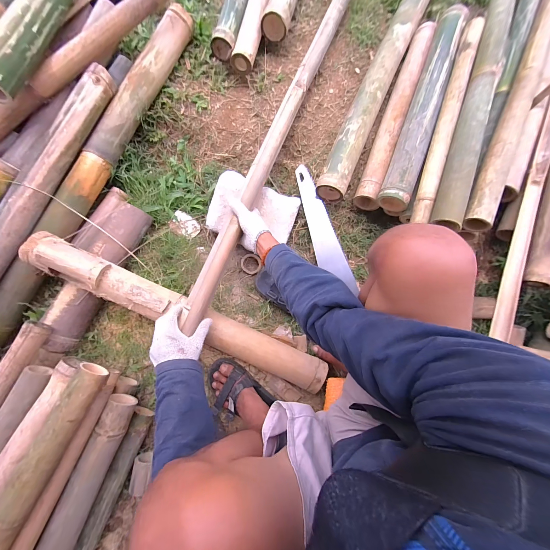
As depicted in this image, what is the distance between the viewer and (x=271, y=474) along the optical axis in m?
0.293

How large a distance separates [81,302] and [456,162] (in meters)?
0.999

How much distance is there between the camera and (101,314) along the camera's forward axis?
735 mm

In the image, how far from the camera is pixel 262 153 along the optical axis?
0.656 metres

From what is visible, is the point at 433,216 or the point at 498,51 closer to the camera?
the point at 433,216

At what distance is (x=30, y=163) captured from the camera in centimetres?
63.3

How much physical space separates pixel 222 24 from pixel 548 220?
1.049 metres

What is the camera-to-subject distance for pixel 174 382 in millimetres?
490

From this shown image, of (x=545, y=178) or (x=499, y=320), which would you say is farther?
(x=545, y=178)

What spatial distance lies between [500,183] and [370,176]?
0.282 metres

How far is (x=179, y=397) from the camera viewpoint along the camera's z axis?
470mm

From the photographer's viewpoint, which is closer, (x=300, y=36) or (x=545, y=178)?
(x=545, y=178)

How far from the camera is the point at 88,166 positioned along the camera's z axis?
69.2 cm

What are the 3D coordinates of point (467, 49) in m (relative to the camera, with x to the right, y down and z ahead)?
(0.512, -0.601, 0.651)

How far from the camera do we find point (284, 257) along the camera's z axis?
0.512 m

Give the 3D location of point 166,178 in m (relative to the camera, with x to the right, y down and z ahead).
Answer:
(-0.355, -0.318, 0.801)

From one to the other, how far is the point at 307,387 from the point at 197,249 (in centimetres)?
53.4

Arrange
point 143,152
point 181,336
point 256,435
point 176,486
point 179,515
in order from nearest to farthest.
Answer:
point 179,515 → point 176,486 → point 256,435 → point 181,336 → point 143,152

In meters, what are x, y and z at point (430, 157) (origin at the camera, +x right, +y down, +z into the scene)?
(0.389, -0.294, 0.609)

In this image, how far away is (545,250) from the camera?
0.616m

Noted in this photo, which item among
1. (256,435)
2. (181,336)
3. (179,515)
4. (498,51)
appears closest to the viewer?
(179,515)

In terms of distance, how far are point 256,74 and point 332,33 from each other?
260 millimetres

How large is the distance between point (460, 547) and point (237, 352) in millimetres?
544
